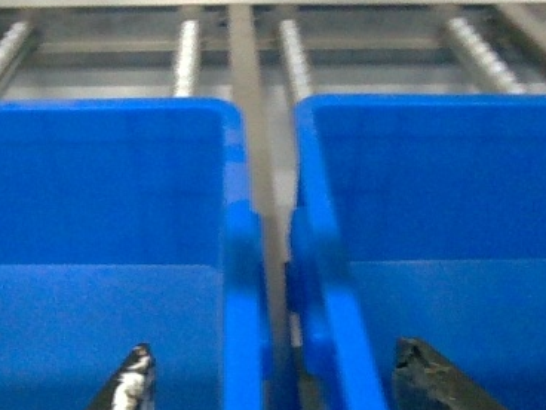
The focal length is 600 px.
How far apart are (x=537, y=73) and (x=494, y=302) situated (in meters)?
0.547

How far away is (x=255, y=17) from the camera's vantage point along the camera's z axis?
1011 millimetres

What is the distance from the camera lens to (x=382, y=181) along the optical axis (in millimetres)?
477

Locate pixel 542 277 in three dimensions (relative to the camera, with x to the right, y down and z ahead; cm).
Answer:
(23.2, 6.3, 53.0)

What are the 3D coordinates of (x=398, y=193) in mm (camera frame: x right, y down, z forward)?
(99, -8, 485)

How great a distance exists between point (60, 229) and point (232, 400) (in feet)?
0.972

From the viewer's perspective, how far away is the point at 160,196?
0.466 metres

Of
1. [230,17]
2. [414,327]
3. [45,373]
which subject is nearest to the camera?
[45,373]

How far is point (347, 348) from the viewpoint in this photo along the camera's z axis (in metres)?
0.263

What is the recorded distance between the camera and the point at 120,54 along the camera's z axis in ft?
3.288

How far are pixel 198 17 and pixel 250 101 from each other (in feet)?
1.081

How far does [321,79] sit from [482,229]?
61.1 cm

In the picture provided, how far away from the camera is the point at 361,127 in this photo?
446mm

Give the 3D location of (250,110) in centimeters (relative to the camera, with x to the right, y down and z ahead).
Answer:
(-2.8, -11.4, 73.5)

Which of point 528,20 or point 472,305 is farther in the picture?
point 528,20

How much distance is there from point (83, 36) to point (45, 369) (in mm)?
722

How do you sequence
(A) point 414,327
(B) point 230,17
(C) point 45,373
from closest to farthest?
(C) point 45,373 < (A) point 414,327 < (B) point 230,17

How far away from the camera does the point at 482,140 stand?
1.514 feet

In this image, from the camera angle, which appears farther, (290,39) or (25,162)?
(290,39)

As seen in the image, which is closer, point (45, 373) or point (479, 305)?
point (45, 373)

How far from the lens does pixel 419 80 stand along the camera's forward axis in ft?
3.564

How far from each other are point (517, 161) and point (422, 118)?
0.091 meters

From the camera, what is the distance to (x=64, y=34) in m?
1.001
